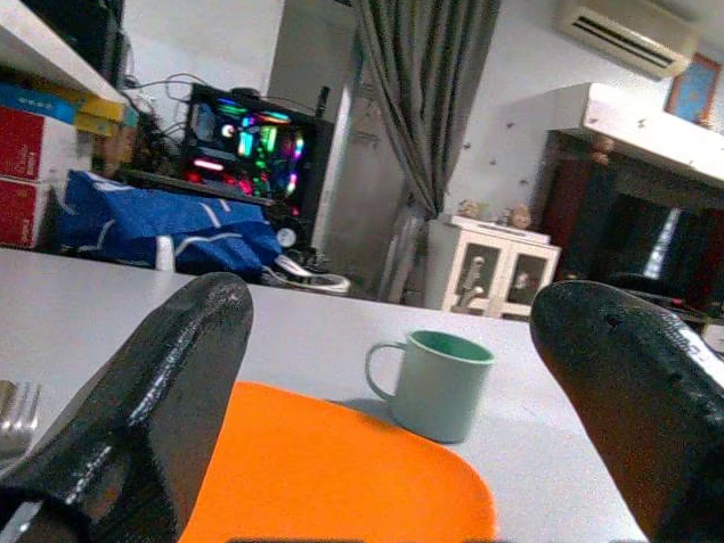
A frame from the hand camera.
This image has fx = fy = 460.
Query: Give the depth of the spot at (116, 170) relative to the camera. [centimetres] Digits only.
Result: 114
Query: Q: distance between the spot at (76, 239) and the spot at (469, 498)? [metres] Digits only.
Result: 0.75
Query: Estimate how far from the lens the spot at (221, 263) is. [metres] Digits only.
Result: 0.84
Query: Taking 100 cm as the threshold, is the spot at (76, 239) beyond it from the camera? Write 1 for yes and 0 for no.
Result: 0
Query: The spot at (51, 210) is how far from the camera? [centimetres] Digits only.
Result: 78
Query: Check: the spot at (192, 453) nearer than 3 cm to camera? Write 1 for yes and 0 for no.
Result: 0
